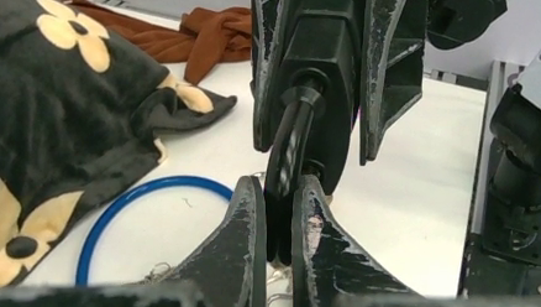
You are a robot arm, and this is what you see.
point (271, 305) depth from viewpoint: 3.2 inches
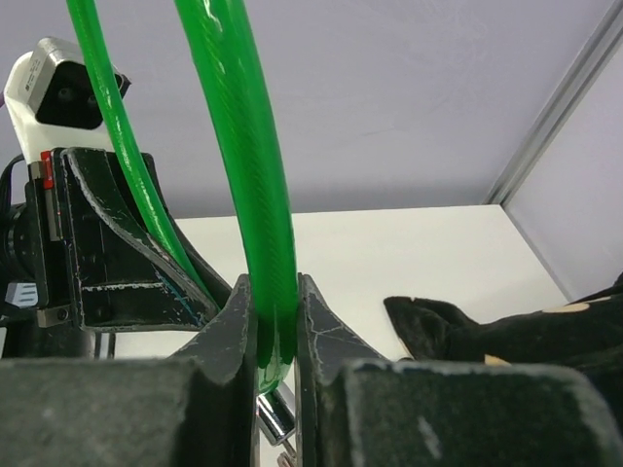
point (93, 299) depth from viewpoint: 8.4 inches
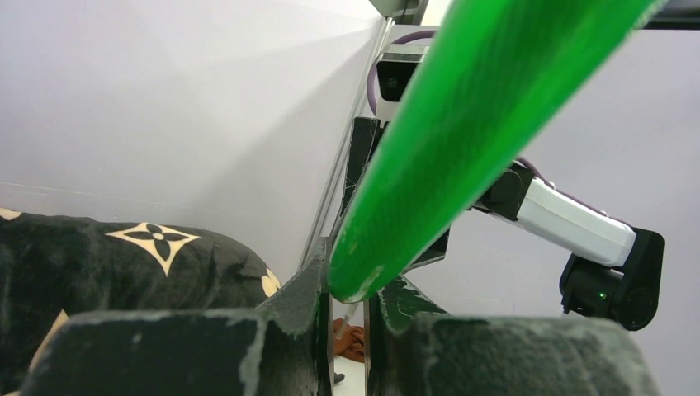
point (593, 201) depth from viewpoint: 29.4 inches
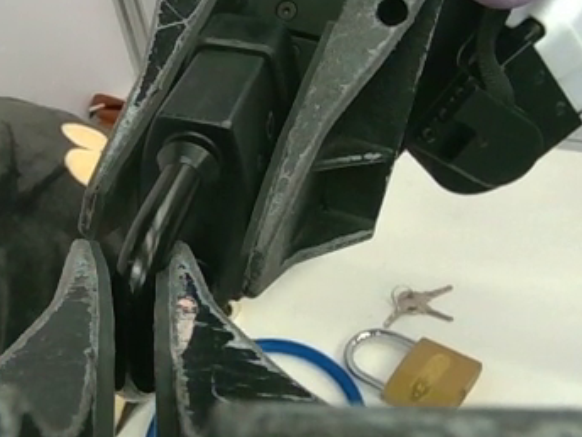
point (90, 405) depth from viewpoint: 2.8 inches
